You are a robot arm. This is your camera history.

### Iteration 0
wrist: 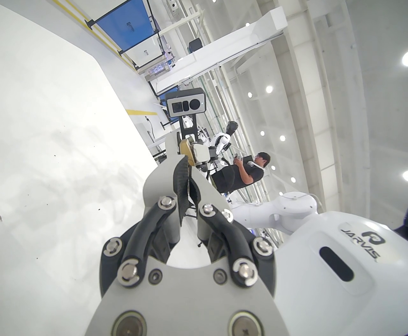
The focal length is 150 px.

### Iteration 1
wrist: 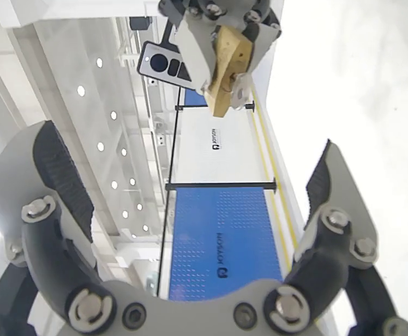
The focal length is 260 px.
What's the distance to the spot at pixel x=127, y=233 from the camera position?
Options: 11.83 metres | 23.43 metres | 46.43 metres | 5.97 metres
5.97 metres
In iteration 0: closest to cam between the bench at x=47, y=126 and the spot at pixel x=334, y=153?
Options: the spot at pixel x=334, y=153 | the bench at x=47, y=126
the bench at x=47, y=126
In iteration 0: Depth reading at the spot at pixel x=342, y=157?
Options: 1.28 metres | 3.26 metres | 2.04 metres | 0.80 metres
3.26 metres
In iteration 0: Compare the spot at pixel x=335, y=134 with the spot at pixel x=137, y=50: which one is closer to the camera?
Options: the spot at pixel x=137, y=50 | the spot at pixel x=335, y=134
the spot at pixel x=335, y=134
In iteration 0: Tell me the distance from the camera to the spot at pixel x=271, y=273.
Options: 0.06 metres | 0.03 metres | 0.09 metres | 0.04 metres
0.06 metres
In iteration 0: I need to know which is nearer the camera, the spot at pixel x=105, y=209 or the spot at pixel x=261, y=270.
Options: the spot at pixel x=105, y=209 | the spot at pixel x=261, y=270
the spot at pixel x=261, y=270
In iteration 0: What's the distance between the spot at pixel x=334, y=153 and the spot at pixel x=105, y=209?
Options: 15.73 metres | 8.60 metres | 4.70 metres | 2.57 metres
4.70 metres
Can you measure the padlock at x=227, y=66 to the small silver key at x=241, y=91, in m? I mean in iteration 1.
0.02 metres.
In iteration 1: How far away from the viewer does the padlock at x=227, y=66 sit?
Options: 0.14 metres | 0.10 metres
0.14 metres
